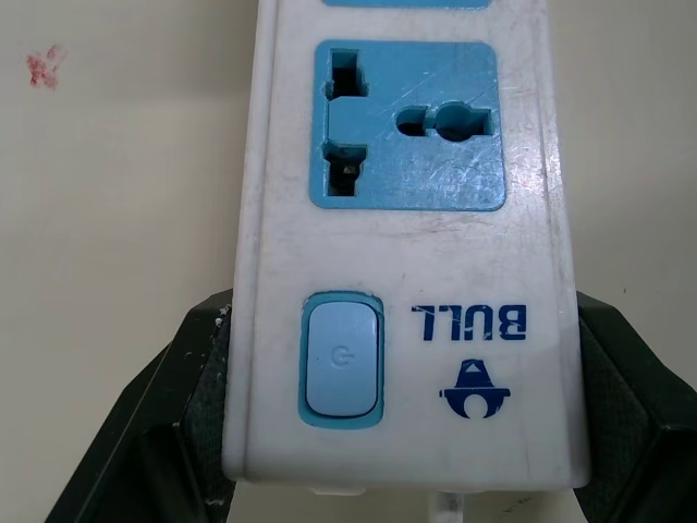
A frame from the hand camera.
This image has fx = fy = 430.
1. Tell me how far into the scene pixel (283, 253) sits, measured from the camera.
about 7.4cm
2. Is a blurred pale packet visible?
nope
